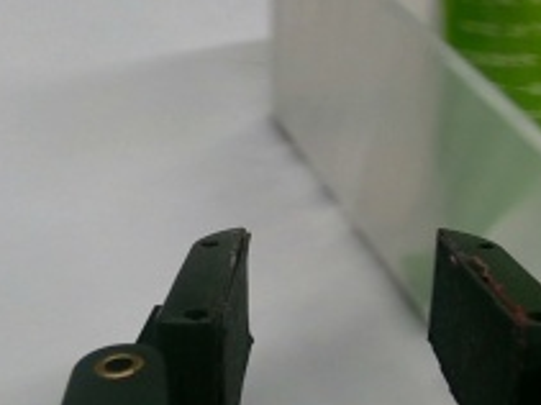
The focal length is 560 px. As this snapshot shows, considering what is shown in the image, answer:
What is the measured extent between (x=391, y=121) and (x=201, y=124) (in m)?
0.108

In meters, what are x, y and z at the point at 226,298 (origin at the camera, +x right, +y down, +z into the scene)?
(-0.006, 0.014, 0.081)

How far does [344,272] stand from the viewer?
205 millimetres

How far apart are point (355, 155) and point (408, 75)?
0.047 metres

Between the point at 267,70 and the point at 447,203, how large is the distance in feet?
0.507

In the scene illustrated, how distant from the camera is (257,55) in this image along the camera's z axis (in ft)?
0.961

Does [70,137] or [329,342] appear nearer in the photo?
[329,342]

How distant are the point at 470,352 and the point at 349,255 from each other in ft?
0.411

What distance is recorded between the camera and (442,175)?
0.504ft

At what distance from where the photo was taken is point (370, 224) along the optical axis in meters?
0.202

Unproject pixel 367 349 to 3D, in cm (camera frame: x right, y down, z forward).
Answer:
(3.3, 5.0, 18.5)

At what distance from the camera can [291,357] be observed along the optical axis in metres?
0.180

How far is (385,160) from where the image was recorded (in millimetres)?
179

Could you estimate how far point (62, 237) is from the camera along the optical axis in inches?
8.10

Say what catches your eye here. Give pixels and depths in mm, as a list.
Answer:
- bin wall [411,167]: 167 mm

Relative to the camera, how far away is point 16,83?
262 mm

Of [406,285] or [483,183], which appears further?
[406,285]

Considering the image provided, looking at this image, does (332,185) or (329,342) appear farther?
(332,185)
